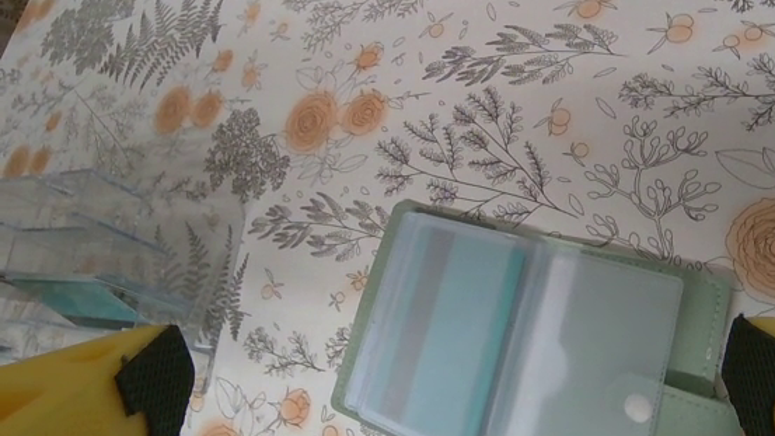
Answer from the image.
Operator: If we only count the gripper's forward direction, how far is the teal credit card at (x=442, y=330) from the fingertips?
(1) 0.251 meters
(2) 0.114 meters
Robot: 2
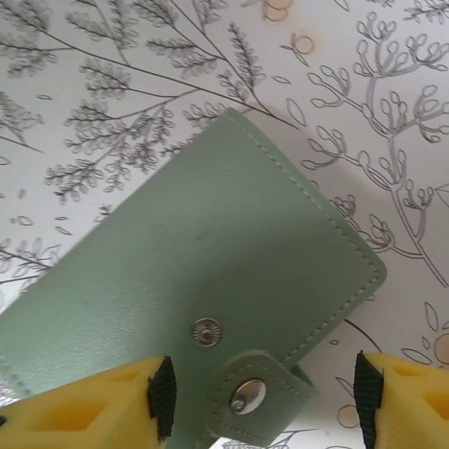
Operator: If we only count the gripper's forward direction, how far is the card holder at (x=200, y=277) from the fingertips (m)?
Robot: 0.024 meters.
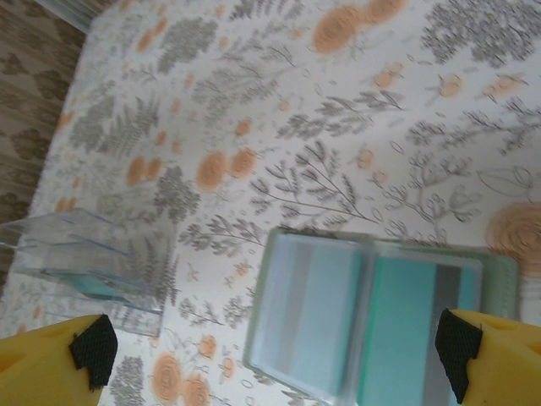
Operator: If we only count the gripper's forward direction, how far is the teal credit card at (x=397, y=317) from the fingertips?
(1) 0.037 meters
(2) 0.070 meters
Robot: 2
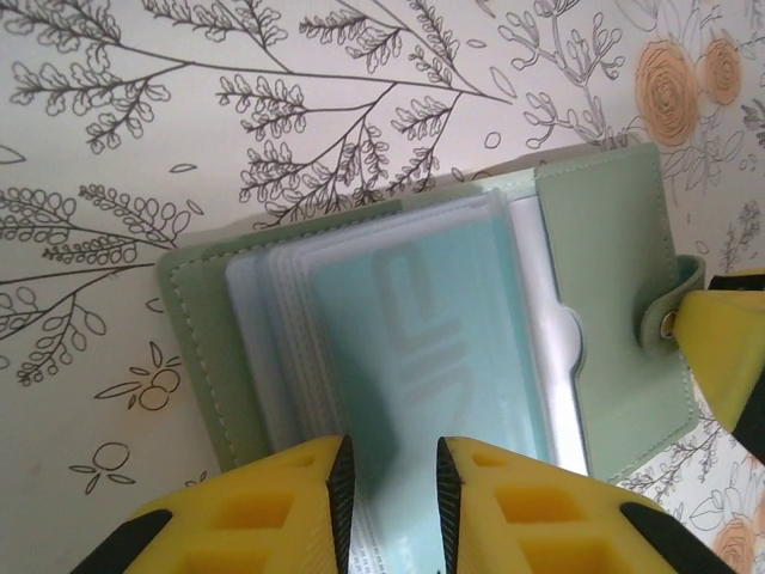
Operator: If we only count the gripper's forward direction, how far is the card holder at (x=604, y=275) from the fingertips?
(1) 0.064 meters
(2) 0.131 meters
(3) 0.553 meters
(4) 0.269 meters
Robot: 1
